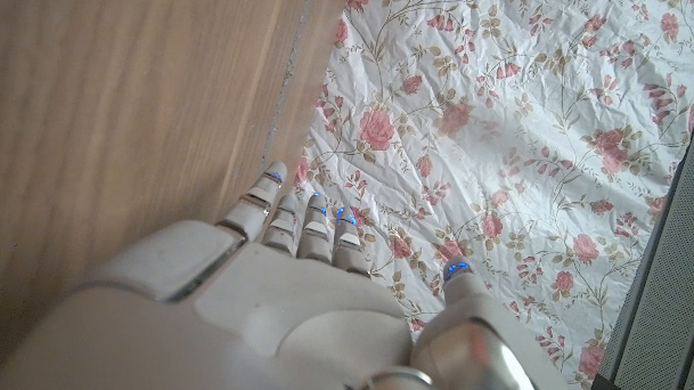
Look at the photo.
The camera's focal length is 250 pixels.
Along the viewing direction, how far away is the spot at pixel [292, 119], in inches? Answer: Around 14.8in.
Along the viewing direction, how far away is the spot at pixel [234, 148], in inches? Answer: Around 8.2in.
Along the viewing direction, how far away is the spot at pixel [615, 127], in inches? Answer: Around 22.5in.
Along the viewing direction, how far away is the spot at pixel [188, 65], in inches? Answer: Around 5.1in.
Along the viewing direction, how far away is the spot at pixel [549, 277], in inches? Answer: Around 23.2in.
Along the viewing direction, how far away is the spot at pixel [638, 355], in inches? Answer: Around 41.8in.
